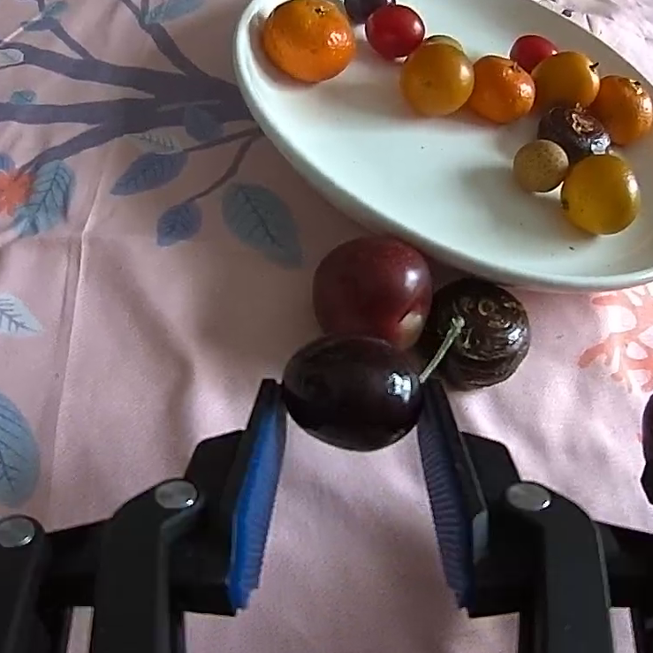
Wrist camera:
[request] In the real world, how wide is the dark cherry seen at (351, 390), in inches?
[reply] approx. 1.2 inches
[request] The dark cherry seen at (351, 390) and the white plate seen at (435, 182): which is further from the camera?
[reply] the white plate
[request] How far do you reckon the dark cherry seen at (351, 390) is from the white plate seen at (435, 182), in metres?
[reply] approx. 0.143 metres
